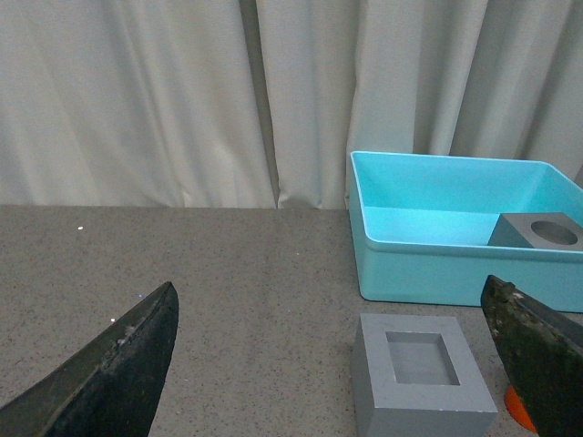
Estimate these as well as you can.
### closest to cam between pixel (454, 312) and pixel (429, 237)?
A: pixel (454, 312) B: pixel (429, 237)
A

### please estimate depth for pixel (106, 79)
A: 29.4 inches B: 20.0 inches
B

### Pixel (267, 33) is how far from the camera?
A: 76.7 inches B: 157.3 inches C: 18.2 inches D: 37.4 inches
C

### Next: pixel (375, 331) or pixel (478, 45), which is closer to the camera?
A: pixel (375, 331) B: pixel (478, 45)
A

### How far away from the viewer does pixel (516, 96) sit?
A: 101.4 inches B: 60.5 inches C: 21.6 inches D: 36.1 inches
C

